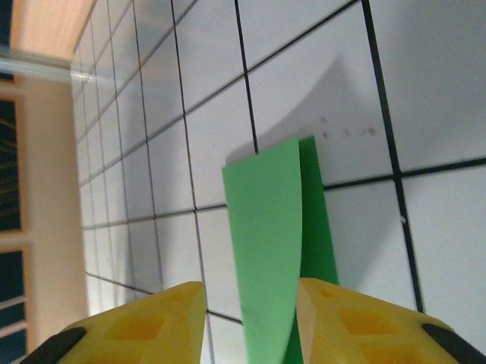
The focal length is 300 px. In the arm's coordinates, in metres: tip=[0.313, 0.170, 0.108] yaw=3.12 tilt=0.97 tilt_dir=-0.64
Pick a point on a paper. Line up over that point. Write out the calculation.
Paper: at (265, 227)
Where the gripper would land: (392, 252)
Gap right in the image ≈ -0.093 m
Gap up in the image ≈ 0.006 m
Image right, in the arm's axes = (cos(yaw), sin(yaw)) = (cos(3.12), sin(3.12)) = (-1.000, 0.022)
Image up, in the arm's axes = (-sin(yaw), cos(yaw)) = (-0.022, -1.000)
Move = gap right × image right + gap up × image up = -0.093 × (-1.000, 0.022) + 0.006 × (-0.022, -1.000) = (0.093, -0.008) m
Goal = tip + move = (0.313, 0.170) + (0.093, -0.008) = (0.406, 0.162) m
Distance to move = √(0.093² + (-0.008)²) = 0.093 m
Lined up before moving (within 0.02 m)? 0.093 ≥ 0.02, so no
